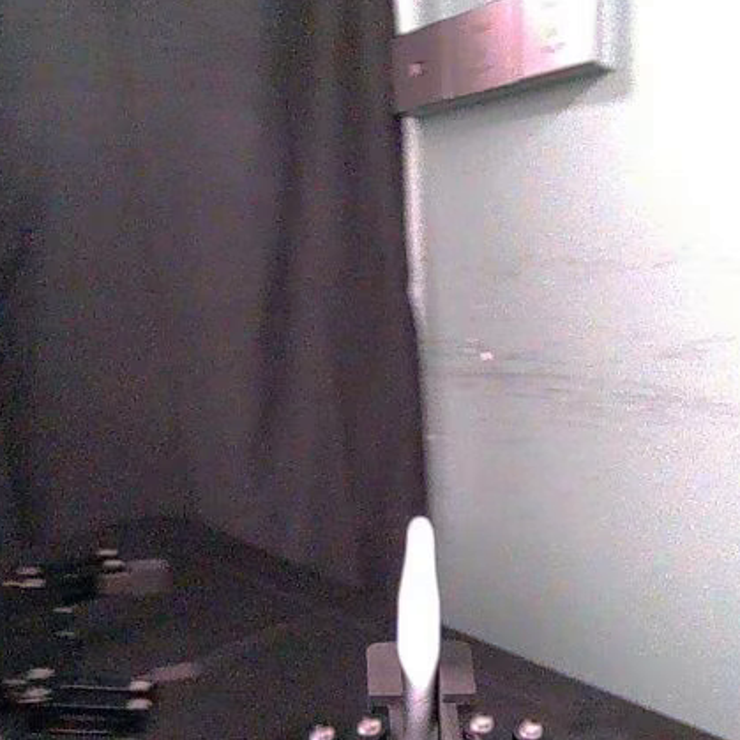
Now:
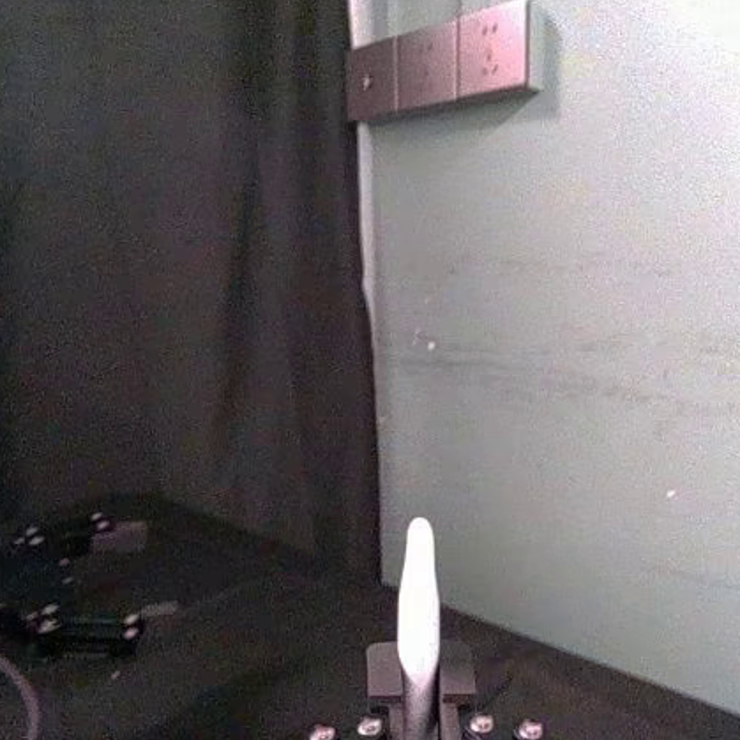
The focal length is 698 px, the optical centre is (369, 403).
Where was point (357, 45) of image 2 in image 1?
[403, 30]
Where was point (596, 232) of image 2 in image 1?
[676, 224]
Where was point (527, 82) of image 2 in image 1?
[597, 59]
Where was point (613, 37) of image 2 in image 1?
[696, 2]
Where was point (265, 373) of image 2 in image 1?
[306, 387]
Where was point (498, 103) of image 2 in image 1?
[564, 84]
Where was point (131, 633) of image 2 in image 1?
[138, 703]
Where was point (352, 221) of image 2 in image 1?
[399, 222]
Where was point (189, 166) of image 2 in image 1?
[224, 165]
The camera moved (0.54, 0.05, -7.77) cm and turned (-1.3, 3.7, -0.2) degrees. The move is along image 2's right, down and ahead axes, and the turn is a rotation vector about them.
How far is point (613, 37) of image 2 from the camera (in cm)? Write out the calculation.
Match in image 1: (696, 2)
Lens distortion: small
Without the rotation = (696, 2) rotated by (1.3, -3.7, 0.2) degrees = (648, -7)
Disparity in y = -7 - 37 = -44 px
Pixels from centre = -7 - 403 = -410 px
Depth = (focal length * move down - pixels from centre * move ahead) / disparity = (698 * 0.05 - (-410) * (-7.77)) / (-44) = (34.9 - 3185.7) / (-44) = -3150.8 / (-44) = 71.6 cm
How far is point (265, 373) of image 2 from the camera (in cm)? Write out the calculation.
Match in image 1: (306, 387)
Lens distortion: small
Without the rotation = (306, 387) rotated by (1.3, -3.7, 0.2) degrees = (260, 371)
Disparity in x = 260 - 265 = -5 px, too small to triangulate
Estimated depth ≈ 94.6 cm
